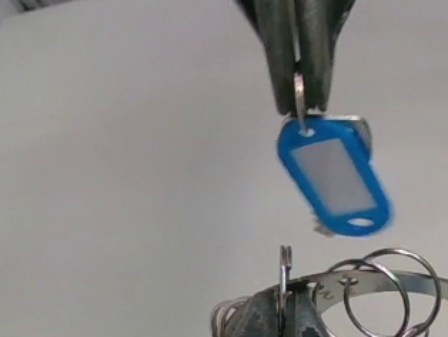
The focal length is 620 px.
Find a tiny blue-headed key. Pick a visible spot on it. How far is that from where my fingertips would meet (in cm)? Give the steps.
Where the fingertips would meet: pixel (282, 308), depth ≈ 14.9 cm
Tiny blue-headed key: pixel (323, 144), depth ≈ 15.5 cm
Ahead = object depth − fingertip depth = 15.5 − 14.9 = 0.6 cm
Right of the fingertips ≈ 1.0 cm
Down from the fingertips ≈ -4.0 cm
Distance = √(ahead² + right² + down²) = √(0.6² + 1.0² + (-4.0)²) = 4.2 cm
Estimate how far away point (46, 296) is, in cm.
54.1
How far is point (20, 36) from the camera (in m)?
0.817
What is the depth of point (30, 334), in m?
0.523
